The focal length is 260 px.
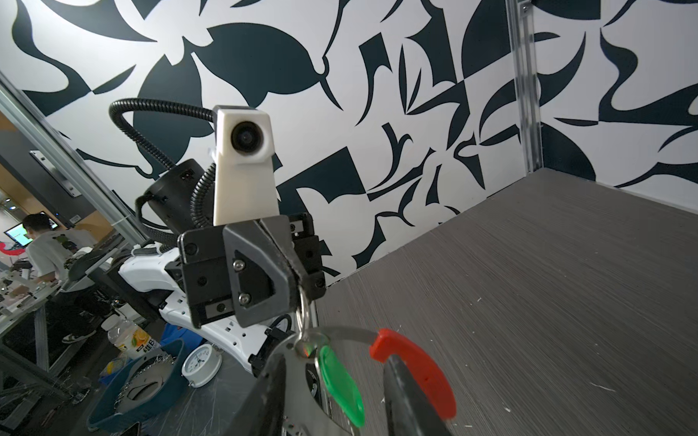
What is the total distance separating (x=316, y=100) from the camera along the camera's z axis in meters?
0.600

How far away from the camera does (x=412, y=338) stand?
504 millimetres

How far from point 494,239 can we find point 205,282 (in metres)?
0.610

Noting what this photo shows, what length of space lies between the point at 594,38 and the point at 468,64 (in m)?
0.222

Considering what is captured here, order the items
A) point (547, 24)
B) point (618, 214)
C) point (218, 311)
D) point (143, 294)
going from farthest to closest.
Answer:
point (547, 24), point (618, 214), point (143, 294), point (218, 311)

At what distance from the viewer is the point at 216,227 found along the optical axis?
0.172 meters

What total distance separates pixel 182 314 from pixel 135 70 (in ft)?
1.519

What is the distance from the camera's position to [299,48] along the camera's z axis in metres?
0.551

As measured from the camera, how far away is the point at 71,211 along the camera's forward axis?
529mm

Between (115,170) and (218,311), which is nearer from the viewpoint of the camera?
(218,311)

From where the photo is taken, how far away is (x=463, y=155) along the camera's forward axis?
0.744 m

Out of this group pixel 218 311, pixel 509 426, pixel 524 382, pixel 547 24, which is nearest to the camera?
pixel 218 311

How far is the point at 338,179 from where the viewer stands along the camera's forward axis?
68.9 cm

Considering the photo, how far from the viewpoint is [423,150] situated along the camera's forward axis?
713mm

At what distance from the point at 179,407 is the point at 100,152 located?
1.905 ft

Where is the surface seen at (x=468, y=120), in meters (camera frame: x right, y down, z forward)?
(0.317, -0.244, 0.706)

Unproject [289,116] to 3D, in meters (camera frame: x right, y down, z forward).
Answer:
(-0.142, -0.223, 0.598)

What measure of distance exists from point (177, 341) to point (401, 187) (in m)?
0.741

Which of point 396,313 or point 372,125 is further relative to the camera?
point 372,125

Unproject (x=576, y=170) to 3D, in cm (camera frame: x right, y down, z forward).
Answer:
(56.9, -11.2, 67.9)

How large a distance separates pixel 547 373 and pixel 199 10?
82.5cm

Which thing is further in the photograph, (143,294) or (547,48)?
(547,48)

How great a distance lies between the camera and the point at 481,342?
449mm
